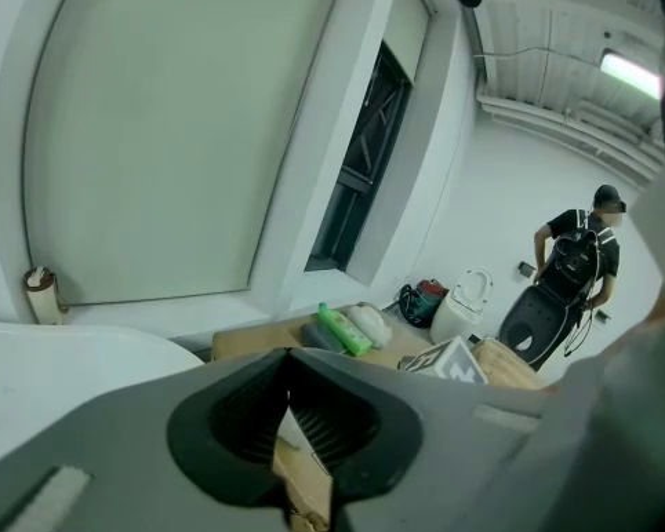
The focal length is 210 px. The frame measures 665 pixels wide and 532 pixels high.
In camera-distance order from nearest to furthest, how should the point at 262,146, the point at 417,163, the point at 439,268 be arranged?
the point at 262,146 < the point at 417,163 < the point at 439,268

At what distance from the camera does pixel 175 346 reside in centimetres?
40.5

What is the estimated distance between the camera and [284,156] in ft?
2.27

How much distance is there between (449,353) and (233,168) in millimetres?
701

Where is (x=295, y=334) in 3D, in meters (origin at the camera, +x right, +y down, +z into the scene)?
(-0.107, 0.210, 0.615)

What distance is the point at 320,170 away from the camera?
0.63 meters

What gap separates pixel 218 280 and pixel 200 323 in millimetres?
193

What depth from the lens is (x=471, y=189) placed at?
2.23 meters

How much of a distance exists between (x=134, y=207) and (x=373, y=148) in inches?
56.01

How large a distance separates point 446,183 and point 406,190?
853 mm

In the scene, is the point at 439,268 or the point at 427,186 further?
the point at 439,268

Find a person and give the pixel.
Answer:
(610, 254)

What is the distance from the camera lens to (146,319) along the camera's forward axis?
502mm

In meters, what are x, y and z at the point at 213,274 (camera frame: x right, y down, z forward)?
(-0.453, 0.040, 0.712)

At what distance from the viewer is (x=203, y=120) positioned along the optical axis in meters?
0.43

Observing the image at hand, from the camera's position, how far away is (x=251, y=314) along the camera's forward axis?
0.77 meters

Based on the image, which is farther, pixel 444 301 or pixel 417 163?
pixel 444 301

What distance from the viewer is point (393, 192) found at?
4.365 feet
